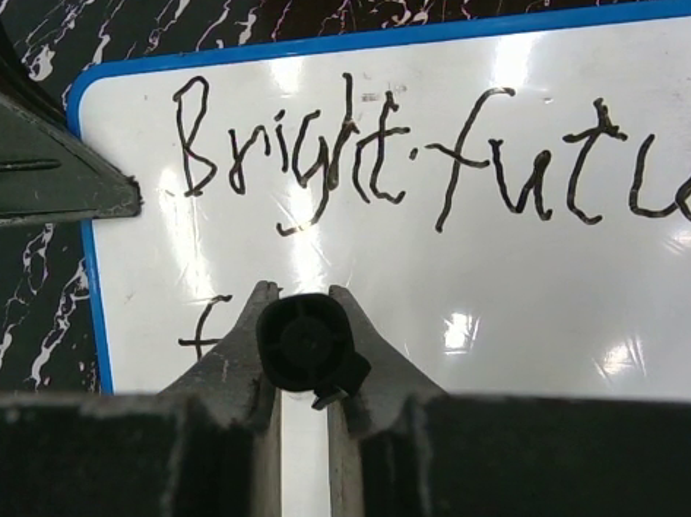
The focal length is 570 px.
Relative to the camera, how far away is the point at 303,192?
0.211 m

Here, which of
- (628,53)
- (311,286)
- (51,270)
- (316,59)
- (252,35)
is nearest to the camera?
(628,53)

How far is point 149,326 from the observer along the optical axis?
0.245 m

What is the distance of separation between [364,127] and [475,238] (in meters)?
0.054

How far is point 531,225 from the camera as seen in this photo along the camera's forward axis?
191 mm

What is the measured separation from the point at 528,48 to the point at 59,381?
1.014 ft

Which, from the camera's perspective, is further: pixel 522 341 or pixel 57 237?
pixel 57 237

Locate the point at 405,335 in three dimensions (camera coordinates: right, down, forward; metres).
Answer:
(0.022, 0.028, 0.212)

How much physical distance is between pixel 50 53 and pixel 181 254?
0.333 meters

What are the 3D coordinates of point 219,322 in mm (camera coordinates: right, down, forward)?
(-51, 26, 233)

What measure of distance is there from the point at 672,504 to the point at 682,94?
17.2cm

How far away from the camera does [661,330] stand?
0.613 feet

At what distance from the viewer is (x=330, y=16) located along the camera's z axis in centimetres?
39.4

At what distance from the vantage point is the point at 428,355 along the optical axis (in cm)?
21.1

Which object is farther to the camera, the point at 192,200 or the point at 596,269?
the point at 192,200

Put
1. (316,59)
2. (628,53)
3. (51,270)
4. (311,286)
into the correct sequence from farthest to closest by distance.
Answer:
(51,270), (311,286), (316,59), (628,53)

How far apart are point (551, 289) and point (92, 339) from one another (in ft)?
0.877

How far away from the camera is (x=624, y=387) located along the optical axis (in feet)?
0.637

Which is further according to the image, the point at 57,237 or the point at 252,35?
the point at 252,35

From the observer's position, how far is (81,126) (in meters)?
0.231

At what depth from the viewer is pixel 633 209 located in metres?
0.181

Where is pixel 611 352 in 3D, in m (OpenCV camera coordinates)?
(0.087, 0.031, 0.193)

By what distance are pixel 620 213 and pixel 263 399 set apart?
0.145 meters
